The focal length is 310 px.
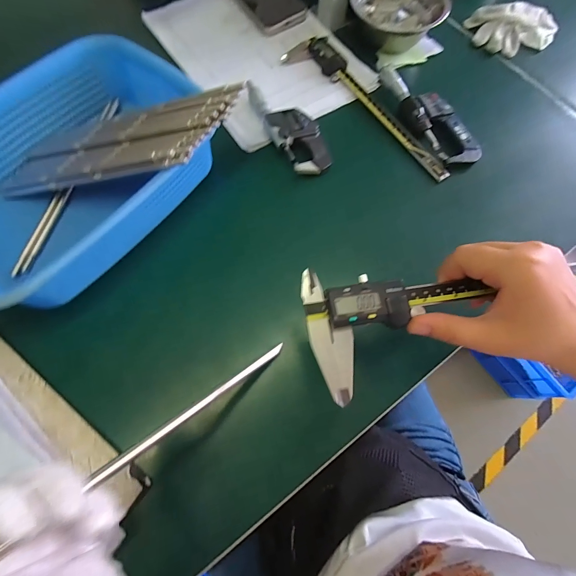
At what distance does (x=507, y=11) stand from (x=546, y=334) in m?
0.51

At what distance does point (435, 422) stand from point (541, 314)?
0.34m

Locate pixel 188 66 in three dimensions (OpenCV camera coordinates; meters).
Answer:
(-0.134, -0.300, 0.423)

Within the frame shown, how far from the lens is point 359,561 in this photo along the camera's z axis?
287mm

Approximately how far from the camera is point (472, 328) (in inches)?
8.44

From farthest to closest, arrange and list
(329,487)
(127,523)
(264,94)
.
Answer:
(264,94)
(329,487)
(127,523)

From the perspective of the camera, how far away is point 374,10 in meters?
0.42

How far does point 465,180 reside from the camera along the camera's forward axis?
1.803 feet

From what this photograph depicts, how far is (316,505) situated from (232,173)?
377 mm

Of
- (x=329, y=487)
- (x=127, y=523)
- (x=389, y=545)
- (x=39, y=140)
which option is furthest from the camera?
(x=39, y=140)

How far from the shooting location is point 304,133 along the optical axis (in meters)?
0.37

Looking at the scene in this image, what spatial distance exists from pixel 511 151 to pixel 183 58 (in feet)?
1.66

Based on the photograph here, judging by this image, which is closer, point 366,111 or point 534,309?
point 534,309

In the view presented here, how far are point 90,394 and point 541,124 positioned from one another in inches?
25.68

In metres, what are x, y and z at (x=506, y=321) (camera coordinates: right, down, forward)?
(0.146, 0.023, 0.209)

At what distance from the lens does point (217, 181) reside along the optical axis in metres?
0.37

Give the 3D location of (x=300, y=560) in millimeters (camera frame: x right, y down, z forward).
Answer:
(13, 278, 320)

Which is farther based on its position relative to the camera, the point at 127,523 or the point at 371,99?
the point at 371,99

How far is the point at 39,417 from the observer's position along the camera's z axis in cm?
27.7

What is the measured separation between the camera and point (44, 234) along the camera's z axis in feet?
1.09

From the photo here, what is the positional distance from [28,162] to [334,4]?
43.4 centimetres

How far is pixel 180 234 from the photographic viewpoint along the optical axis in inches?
13.74

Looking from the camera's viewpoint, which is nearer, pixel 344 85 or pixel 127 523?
pixel 127 523
